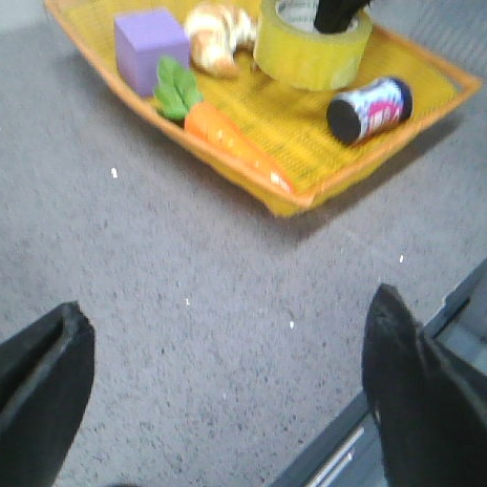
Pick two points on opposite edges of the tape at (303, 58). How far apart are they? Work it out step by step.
Real span ≈ 10.6 cm
Edge pixels: (258, 31), (361, 57)
Span in the image = √((361 - 258)² + (57 - 31)²) = 106 px
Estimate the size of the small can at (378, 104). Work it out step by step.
Real span ≈ 8.8 cm
Edge pixels: (328, 125), (410, 91)
Span in the image = √((410 - 328)² + (125 - 91)²) = 89 px
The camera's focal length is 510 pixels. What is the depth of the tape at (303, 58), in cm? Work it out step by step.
Distance = focal length × real span / span in the image = 510 × 10.6 / 106 = 51.0 cm
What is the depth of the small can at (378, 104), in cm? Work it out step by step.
Distance = focal length × real span / span in the image = 510 × 8.8 / 89 = 50.4 cm
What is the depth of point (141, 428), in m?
0.321
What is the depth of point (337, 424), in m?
0.342
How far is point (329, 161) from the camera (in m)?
0.509
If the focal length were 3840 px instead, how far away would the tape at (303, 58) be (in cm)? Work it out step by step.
Distance = focal length × real span / span in the image = 3840 × 10.6 / 106 = 384.0 cm
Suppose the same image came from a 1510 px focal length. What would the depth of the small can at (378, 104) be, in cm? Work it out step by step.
Distance = focal length × real span / span in the image = 1510 × 8.8 / 89 = 149.3 cm
